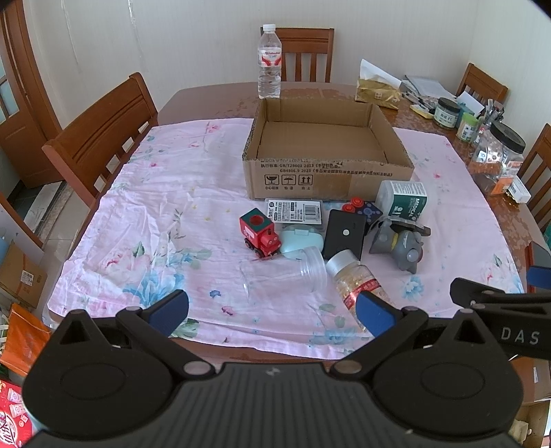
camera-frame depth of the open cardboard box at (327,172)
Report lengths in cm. Roughly 34.4cm.
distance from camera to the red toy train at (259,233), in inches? Roughly 11.8in.
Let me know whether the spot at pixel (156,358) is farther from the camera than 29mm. Yes.
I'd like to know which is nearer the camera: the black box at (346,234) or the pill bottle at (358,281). The pill bottle.
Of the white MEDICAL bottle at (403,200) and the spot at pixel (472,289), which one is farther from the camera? The white MEDICAL bottle at (403,200).
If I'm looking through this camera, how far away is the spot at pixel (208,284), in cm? Roughly 30.7cm.
